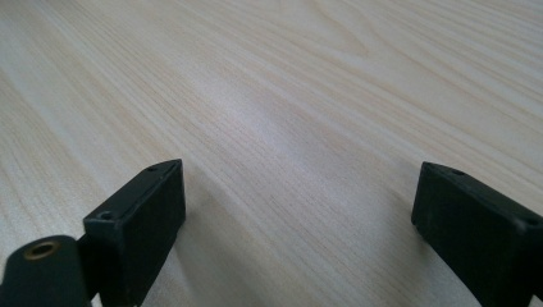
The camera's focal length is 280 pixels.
Operator: For this image, determine the depth of the spot at pixel <236, 275>. Answer in cm. Return JSON.
Robot: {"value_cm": 9.3}
Operator: Find the depth of the spot at pixel <441, 96>. Answer in cm. Return JSON.
Robot: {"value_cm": 12.9}
Operator: Depth reading at the spot at pixel <342, 35> (cm)? Return JSON.
Robot: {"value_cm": 14.9}
Operator: Does the spot at pixel <126, 169> fall at a range of less than 20 centimeters from the camera? Return JSON.
Robot: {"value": true}
Operator: How far does the camera sit from the spot at pixel <87, 189> (cm)? Return JSON.
Robot: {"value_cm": 10.7}
Operator: How far into the scene is the spot at pixel <323, 262>, counting from the camera (cm)? Return JSON.
Robot: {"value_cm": 9.5}
Operator: i need the depth for the spot at pixel <59, 15>
Answer in cm. Return JSON.
Robot: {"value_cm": 15.8}
Operator: I need the actual distance from the spot at pixel <126, 169> to the spot at pixel <323, 262>, not the on-screen one. Answer in cm. Return JSON.
Robot: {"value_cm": 8.4}
